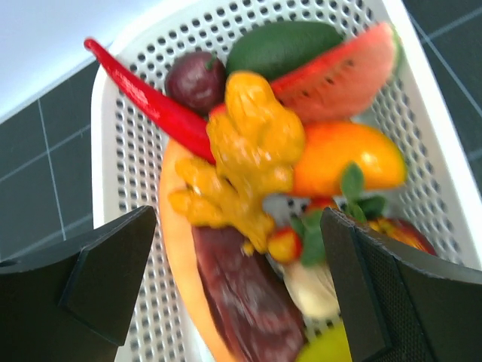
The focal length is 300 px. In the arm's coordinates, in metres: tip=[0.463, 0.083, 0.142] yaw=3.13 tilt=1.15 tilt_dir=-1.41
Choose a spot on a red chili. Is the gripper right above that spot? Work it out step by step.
Red chili: at (178, 121)
Going straight down, the gripper lands at: (273, 228)
Error right in the image ≈ -0.073 m
Error up in the image ≈ 0.087 m
Image right, in the arm's axes = (cos(yaw), sin(yaw)) = (cos(3.13), sin(3.13)) = (-1.000, 0.012)
Image up, in the arm's axes = (-sin(yaw), cos(yaw)) = (-0.012, -1.000)
Move = error right · image right + error up · image up = -0.073 · (-1.000, 0.012) + 0.087 · (-0.012, -1.000) = (0.072, -0.088) m
Goal = tip + move = (0.463, 0.083) + (0.072, -0.088) = (0.535, -0.005) m
Length of the move = √(0.072² + (-0.088)²) = 0.114 m
Lined up (within 0.02 m)? 0.114 ≥ 0.02, so no
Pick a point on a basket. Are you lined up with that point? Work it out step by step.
Basket: at (439, 200)
Going straight down, the gripper lands at: (273, 228)
Error right in the image ≈ 0.106 m
Error up in the image ≈ 0.013 m
Image right, in the arm's axes = (cos(yaw), sin(yaw)) = (cos(3.13), sin(3.13)) = (-1.000, 0.012)
Image up, in the arm's axes = (-sin(yaw), cos(yaw)) = (-0.012, -1.000)
Move = error right · image right + error up · image up = 0.106 · (-1.000, 0.012) + 0.013 · (-0.012, -1.000) = (-0.106, -0.012) m
Goal = tip + move = (0.463, 0.083) + (-0.106, -0.012) = (0.357, 0.071) m
Length of the move = √((-0.106)² + (-0.012)²) = 0.107 m
Lined up (within 0.02 m)? 0.107 ≥ 0.02, so no
